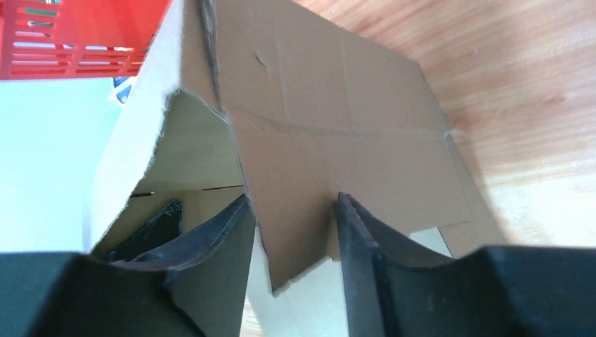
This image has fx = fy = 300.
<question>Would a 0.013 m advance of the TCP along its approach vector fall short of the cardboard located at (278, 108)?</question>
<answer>Yes</answer>
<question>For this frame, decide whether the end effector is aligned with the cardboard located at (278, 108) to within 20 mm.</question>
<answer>No</answer>
